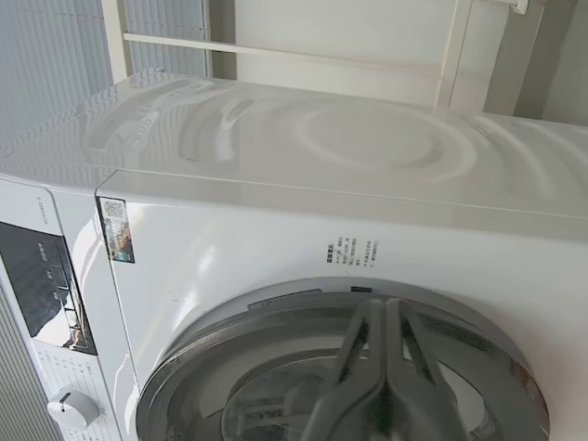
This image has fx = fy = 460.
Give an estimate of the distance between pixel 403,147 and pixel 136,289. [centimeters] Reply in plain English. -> Around 36.2 centimeters.
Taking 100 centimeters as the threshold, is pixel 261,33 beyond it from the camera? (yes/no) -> yes
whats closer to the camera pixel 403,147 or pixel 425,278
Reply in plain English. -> Pixel 425,278.
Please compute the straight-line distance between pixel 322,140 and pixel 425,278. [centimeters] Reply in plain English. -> About 24.8 centimeters.
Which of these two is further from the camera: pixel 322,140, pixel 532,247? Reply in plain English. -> pixel 322,140
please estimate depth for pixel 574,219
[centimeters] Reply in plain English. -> That's 43.6 centimeters.
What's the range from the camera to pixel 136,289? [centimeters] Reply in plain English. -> 48.2 centimeters or so.
